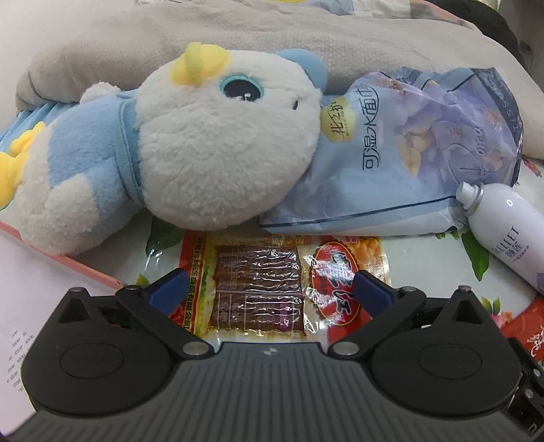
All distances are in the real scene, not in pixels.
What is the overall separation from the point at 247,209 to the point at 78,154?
0.101 meters

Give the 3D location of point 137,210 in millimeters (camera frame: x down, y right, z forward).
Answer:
(-1, -82, 141)

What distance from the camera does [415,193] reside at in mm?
175

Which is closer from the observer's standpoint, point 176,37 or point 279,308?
point 279,308

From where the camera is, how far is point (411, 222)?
0.561 ft

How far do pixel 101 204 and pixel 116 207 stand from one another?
0.011 meters

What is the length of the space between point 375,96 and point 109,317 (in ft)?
0.653

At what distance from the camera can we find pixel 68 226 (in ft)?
0.338

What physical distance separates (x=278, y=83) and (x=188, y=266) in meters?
0.124

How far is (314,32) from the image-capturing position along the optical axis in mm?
265

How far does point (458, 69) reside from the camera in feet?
0.547

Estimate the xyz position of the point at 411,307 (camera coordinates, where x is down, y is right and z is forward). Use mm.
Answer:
(34, 50, 77)

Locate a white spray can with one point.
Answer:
[503,231]

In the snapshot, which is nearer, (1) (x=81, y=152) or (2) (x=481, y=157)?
(1) (x=81, y=152)

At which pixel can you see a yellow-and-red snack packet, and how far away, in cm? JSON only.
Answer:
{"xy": [261, 289], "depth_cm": 14.9}

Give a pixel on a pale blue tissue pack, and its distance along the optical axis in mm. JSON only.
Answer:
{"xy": [408, 153], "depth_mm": 172}

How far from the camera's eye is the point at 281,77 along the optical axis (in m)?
0.131

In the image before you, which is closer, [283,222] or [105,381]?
[105,381]

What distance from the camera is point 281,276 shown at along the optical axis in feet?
0.507

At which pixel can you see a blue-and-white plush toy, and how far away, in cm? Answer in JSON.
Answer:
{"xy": [190, 143], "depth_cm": 11.1}

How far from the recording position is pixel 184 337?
6.4 centimetres
